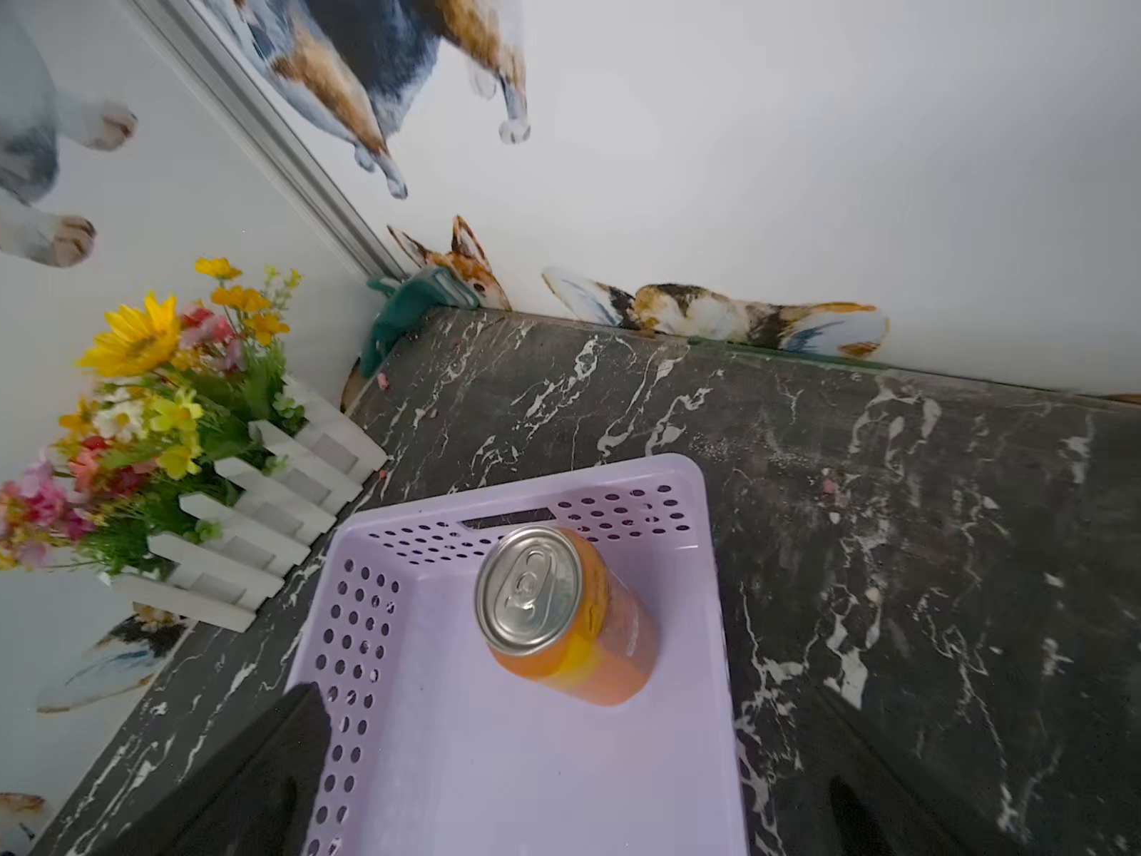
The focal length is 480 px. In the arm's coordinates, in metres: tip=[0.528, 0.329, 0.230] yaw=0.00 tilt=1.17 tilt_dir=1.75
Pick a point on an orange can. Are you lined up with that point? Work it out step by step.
Orange can: pixel (566, 625)
Spot straight below the gripper: (724, 790)
Offset right in the picture ≈ -0.040 m
Offset up in the picture ≈ 0.048 m
Picture right, in the arm's axes = (cos(yaw), sin(yaw)) = (cos(0.00), sin(0.00)) = (1.000, 0.000)
Picture up, in the arm's axes = (-sin(yaw), cos(yaw)) = (0.000, 1.000)
Move = offset right * picture right + offset up * picture up = -0.040 * (1.000, 0.000) + 0.048 * (0.000, 1.000) = (-0.040, 0.048) m
New position = tip + move = (0.528, 0.329) + (-0.040, 0.048) = (0.488, 0.377) m
Distance to move = sqrt((-0.040)^2 + 0.048^2) = 0.062 m
Lined up (within 0.02 m)? 0.062 >= 0.02, so no
